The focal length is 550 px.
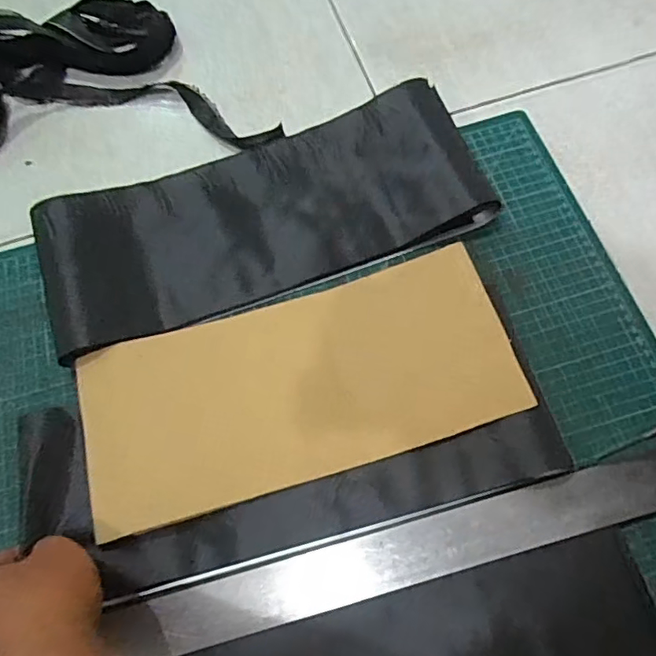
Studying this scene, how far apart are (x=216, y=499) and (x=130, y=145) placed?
0.342m

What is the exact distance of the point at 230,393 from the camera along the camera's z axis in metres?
0.421

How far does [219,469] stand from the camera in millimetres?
395

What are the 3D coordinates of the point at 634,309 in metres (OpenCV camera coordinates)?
(0.243, -0.015, 0.437)

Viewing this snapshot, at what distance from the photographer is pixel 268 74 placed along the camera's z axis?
0.550 m

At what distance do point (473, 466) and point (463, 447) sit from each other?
0.014 meters

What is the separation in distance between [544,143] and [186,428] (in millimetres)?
401

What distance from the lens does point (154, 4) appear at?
0.555 metres

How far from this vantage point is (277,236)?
0.474 m

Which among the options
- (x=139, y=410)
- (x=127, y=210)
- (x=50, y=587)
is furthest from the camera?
(x=127, y=210)

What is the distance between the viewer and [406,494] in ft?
1.278

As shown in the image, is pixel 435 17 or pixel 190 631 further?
pixel 435 17

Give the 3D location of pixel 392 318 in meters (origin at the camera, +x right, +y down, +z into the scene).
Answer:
(0.052, -0.008, 0.442)

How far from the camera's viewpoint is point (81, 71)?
55.6 cm

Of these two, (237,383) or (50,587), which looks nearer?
(50,587)

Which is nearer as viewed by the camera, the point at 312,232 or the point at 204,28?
the point at 312,232

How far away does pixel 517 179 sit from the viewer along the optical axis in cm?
48.9

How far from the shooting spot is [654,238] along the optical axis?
465mm

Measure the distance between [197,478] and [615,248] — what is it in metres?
0.384

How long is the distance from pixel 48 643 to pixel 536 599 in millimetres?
285

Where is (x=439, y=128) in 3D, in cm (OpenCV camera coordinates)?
(10.0, -17.9, 49.6)

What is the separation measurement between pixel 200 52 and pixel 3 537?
1.527 ft

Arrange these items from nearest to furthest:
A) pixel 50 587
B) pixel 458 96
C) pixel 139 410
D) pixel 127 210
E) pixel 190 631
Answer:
pixel 50 587 < pixel 190 631 < pixel 139 410 < pixel 127 210 < pixel 458 96
